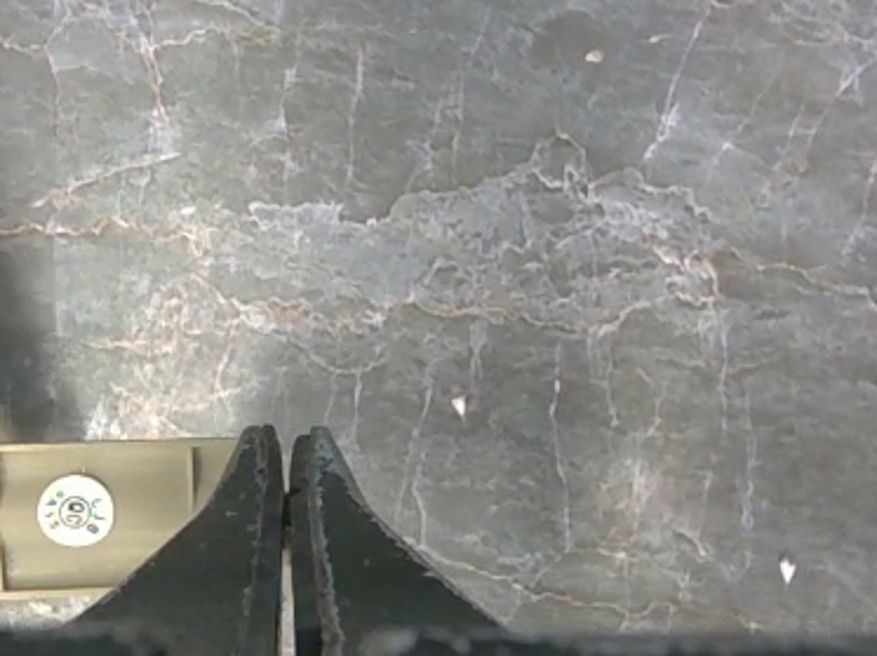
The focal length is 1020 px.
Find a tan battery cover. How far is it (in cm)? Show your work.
Position in the image: (48, 518)
Edge pixels: (66, 445), (71, 591)
Size in pixels = √((71 − 66)² + (591 − 445)²) = 146 px
Physical size ≈ 2.2 cm
Distance = focal length × physical size / size in pixels = 1020 × 2.2 / 146 = 15.4 cm
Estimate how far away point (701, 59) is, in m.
0.199
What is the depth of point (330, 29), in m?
0.215
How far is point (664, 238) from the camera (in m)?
0.202
